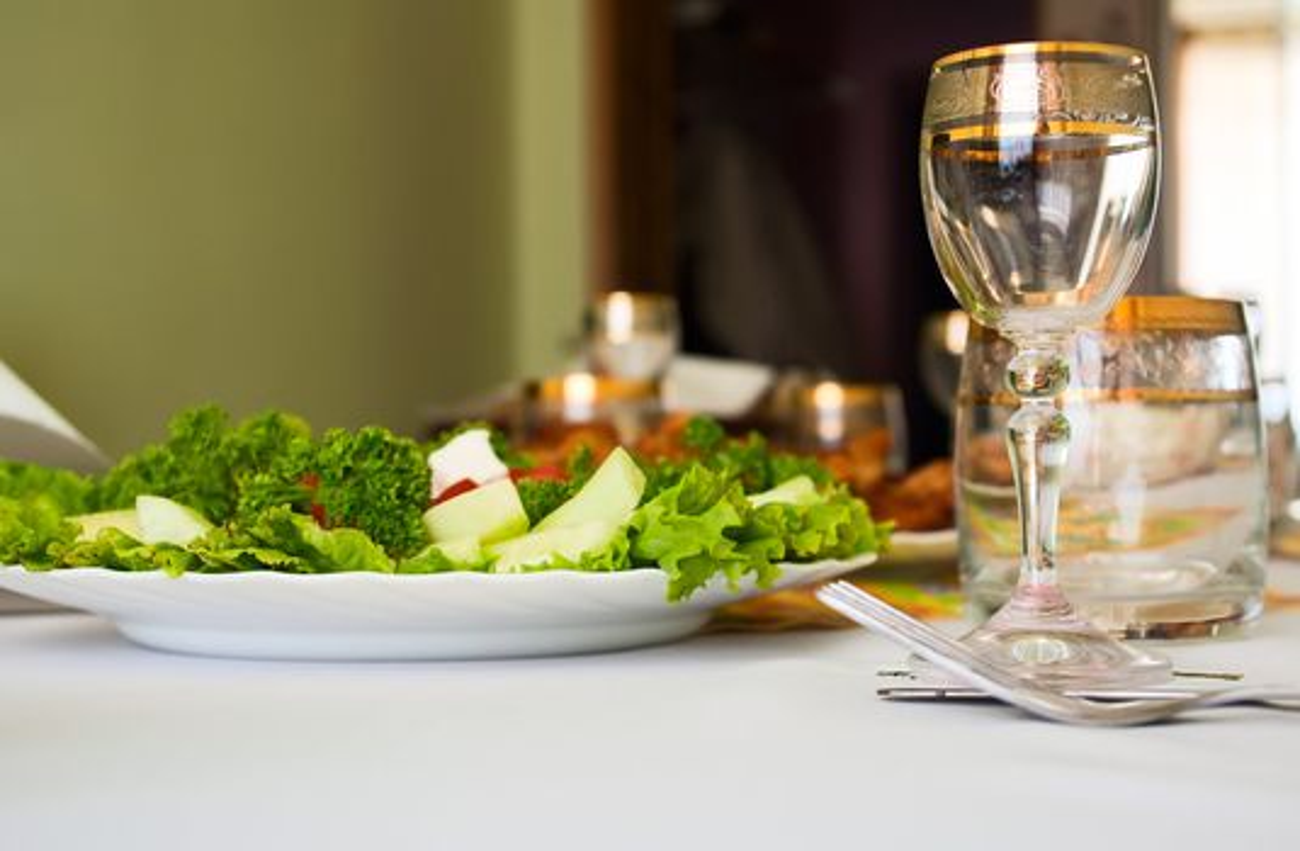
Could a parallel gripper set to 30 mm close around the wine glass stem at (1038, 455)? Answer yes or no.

yes

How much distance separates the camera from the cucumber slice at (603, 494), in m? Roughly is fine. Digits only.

0.80

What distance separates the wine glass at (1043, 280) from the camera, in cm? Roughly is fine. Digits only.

74

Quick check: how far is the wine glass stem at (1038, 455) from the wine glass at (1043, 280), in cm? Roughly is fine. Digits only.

5

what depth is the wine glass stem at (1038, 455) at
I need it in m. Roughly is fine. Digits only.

0.75

